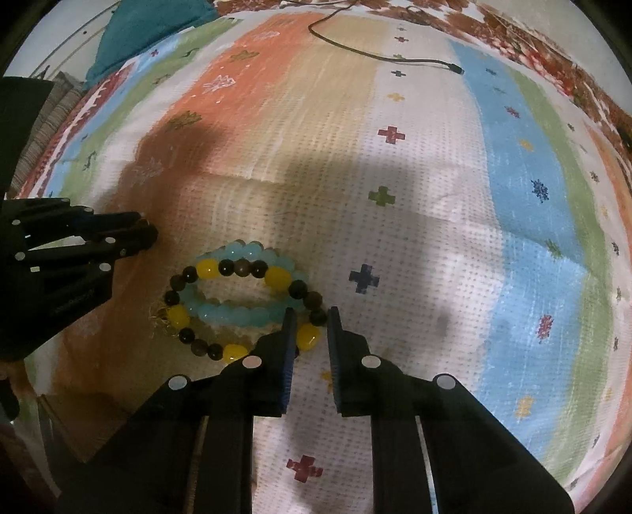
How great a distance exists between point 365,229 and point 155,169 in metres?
0.18

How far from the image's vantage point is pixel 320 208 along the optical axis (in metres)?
0.14

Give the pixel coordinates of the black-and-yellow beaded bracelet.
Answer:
(245, 306)

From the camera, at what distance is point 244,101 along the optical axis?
0.607 ft

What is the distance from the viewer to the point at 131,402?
0.359 ft

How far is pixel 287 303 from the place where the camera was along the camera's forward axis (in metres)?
0.13

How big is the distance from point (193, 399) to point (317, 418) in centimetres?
7.4

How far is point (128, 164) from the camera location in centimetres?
17.0

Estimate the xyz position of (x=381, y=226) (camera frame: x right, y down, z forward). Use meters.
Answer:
(0.038, -0.019, 0.136)

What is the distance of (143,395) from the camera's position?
112 mm

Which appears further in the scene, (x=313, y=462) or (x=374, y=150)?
(x=374, y=150)

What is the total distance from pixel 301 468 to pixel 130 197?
9.15 inches

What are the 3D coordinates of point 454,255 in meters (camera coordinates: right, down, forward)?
(0.082, -0.002, 0.126)

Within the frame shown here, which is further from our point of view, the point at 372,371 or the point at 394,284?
the point at 394,284

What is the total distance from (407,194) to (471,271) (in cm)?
6.2

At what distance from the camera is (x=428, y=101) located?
0.17m

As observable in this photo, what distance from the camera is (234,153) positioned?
164 mm

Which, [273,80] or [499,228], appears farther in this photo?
[273,80]
